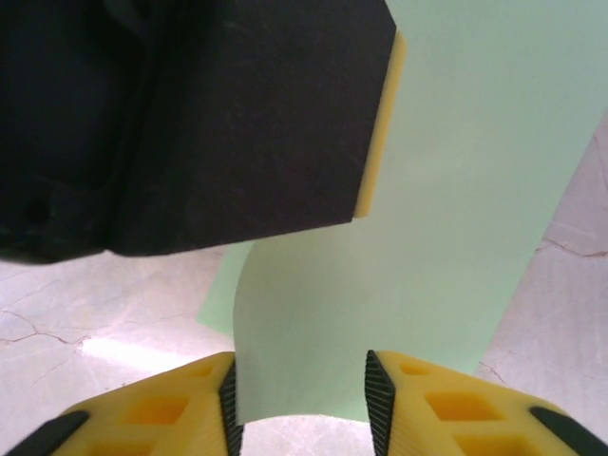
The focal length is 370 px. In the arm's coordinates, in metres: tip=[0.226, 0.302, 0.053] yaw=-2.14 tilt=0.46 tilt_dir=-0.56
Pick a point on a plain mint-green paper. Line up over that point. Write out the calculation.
Plain mint-green paper: at (503, 94)
Spot straight below the gripper: (305, 327)
Offset right in the picture ≈ 0.072 m
Offset up in the picture ≈ 0.083 m
Picture right, in the arm's axes = (cos(yaw), sin(yaw)) = (cos(-2.14), sin(-2.14)) = (-0.539, -0.842)
Picture up, in the arm's axes = (-sin(yaw), cos(yaw)) = (0.842, -0.539)
Move = offset right × picture right + offset up × picture up = 0.072 × (-0.539, -0.842) + 0.083 × (0.842, -0.539) = (0.031, -0.105) m
New position = tip + move = (0.226, 0.302) + (0.031, -0.105) = (0.257, 0.197) m
Distance to move = √(0.031² + (-0.105)²) = 0.109 m
Lined up to begin with (within 0.02 m)? 0.109 ≥ 0.02, so no
